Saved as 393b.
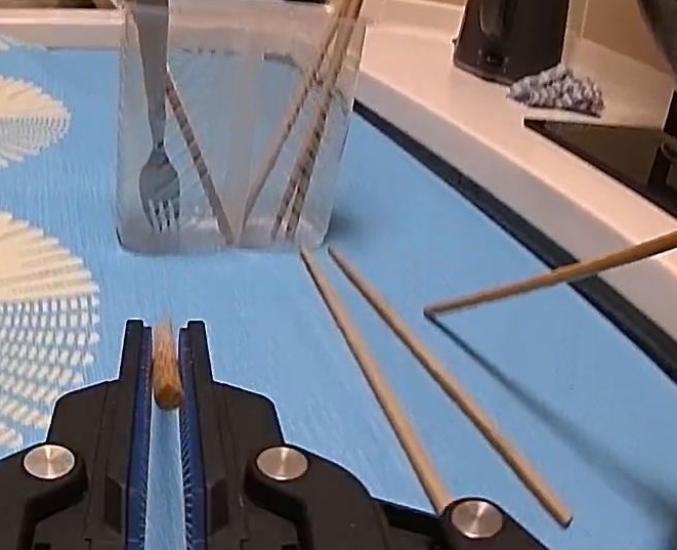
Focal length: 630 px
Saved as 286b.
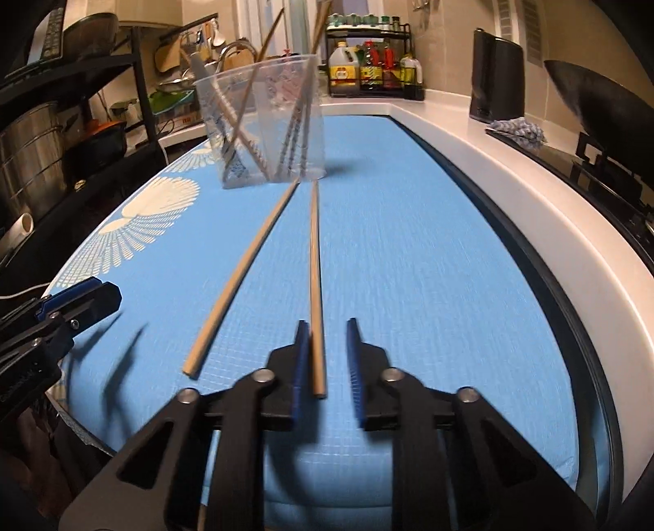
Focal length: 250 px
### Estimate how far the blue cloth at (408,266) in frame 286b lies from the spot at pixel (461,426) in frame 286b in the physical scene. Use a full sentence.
The estimated distance from the blue cloth at (408,266) in frame 286b to the spot at pixel (461,426) in frame 286b is 0.12 meters.

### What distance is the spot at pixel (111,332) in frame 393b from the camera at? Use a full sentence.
Along the camera's viewing axis, the spot at pixel (111,332) in frame 393b is 0.31 meters out.

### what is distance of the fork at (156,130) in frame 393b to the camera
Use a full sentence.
From where the picture was taken, the fork at (156,130) in frame 393b is about 0.35 meters away.

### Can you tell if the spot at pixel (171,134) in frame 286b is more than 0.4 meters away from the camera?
yes

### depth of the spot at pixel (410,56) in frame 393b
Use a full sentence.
The camera is separated from the spot at pixel (410,56) in frame 393b by 0.85 meters.

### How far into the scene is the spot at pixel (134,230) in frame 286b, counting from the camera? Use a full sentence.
Relative to the camera, the spot at pixel (134,230) in frame 286b sits at a depth of 0.25 meters.

